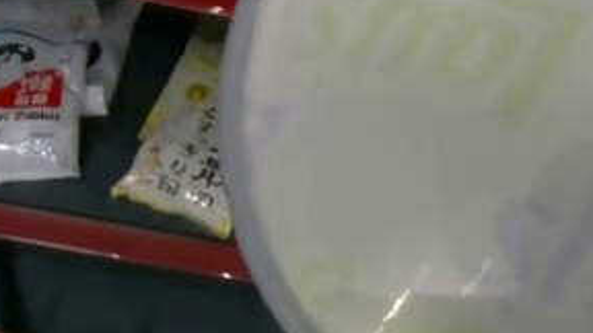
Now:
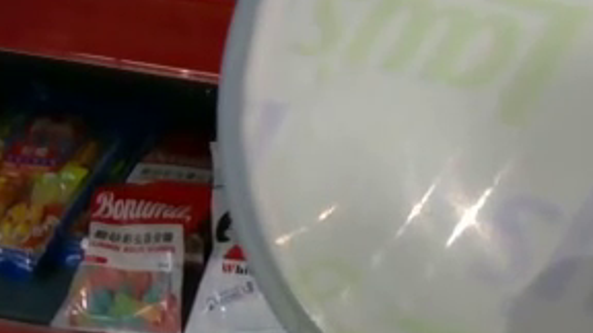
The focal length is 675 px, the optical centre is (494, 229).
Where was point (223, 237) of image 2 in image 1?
out of view
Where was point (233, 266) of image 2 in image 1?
out of view
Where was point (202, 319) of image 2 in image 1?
out of view
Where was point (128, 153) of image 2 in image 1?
out of view
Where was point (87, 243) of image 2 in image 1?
out of view
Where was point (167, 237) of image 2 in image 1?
out of view
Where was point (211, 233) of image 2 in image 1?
out of view
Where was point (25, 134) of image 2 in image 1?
out of view
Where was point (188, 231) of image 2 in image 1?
out of view
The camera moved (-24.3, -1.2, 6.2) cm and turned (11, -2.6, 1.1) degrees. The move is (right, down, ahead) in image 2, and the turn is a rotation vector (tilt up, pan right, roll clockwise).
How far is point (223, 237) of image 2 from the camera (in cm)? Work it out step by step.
In image 1: out of view, so can't triangulate
Depth by eye ≈ 68.1 cm
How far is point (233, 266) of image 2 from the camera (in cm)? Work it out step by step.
In image 1: out of view, so can't triangulate
Depth by eye ≈ 66.8 cm
